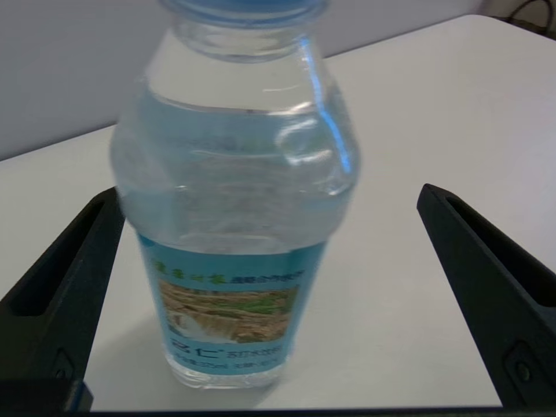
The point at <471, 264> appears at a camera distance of 9.6 cm.
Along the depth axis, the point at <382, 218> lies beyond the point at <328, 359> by 7.1 cm.
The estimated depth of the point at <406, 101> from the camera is 37.0 cm.
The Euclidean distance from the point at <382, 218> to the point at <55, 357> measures 22.5 cm.
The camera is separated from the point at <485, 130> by 34.7 cm.
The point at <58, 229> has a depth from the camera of 22.7 cm.
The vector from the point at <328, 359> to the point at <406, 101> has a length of 27.3 cm.
